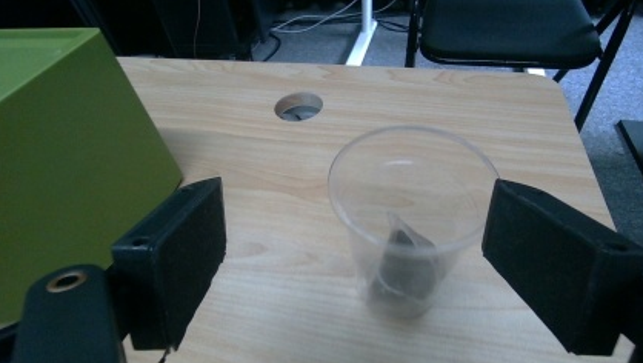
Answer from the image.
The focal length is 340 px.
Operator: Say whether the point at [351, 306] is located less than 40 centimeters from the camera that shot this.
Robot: yes
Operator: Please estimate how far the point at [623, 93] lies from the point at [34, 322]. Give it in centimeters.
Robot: Roughly 169.6 centimeters.
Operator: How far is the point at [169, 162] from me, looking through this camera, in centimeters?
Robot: Estimated at 26.6 centimeters.
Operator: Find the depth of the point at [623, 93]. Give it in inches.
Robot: About 48.6 inches from the camera.
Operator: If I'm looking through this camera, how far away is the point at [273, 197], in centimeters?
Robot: About 26.4 centimeters from the camera.
